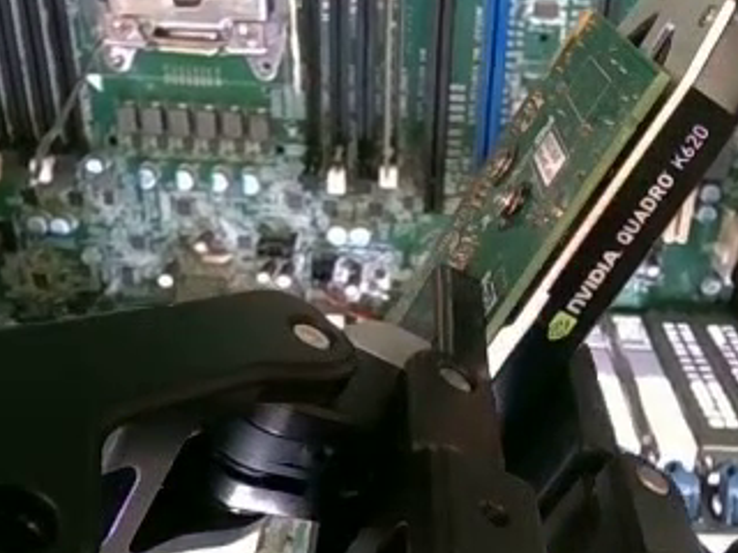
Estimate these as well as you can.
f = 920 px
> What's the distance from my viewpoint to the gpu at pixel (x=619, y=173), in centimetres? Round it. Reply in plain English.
Seen from the camera, the gpu at pixel (x=619, y=173) lies at a depth of 13cm.
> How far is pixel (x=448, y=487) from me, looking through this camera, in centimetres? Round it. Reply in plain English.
Relative to the camera, pixel (x=448, y=487) sits at a depth of 9cm.
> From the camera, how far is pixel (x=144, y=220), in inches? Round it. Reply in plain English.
The camera is separated from pixel (x=144, y=220) by 16in.
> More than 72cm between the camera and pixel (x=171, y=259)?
No
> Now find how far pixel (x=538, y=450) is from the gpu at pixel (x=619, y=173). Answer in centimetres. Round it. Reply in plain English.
A straight line from the gpu at pixel (x=619, y=173) to pixel (x=538, y=450) would be 4cm long.
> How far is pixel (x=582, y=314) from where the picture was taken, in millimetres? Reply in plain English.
In this image, the depth of pixel (x=582, y=314) is roughly 138mm.
